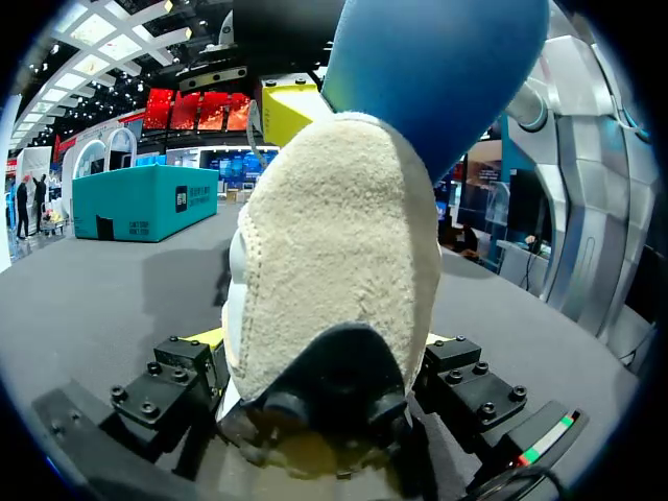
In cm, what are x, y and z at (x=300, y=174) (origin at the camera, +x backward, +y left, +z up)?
(-5.1, 0.7, 1.8)

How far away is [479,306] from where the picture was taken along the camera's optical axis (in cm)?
20.5

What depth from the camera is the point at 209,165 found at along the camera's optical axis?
5104 mm

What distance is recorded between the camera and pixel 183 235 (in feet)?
1.22

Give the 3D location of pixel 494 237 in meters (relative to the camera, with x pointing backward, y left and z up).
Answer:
(-1.914, -1.825, 0.136)

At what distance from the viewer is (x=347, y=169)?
0.165 ft

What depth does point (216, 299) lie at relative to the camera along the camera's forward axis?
18.4 cm

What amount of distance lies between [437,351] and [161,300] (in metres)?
0.22

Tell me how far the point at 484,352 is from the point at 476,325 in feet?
0.14

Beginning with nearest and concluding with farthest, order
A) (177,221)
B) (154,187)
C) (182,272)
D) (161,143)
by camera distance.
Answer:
(182,272) → (154,187) → (177,221) → (161,143)

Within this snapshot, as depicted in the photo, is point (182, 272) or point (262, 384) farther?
point (182, 272)

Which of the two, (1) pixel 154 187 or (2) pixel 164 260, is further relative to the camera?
(1) pixel 154 187

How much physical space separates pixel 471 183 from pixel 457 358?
4.58 metres

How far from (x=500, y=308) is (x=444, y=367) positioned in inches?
8.35

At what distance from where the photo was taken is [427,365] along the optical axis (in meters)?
0.07

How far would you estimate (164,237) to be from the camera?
1.088 ft

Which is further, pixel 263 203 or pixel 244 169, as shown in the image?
pixel 244 169

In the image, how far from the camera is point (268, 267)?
0.05m

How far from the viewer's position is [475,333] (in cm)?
15.6

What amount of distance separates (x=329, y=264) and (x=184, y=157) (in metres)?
6.86

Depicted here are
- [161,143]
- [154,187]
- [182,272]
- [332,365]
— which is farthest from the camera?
[161,143]

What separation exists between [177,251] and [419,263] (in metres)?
0.35

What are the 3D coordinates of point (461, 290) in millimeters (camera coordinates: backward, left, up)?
(-246, -174, -53)
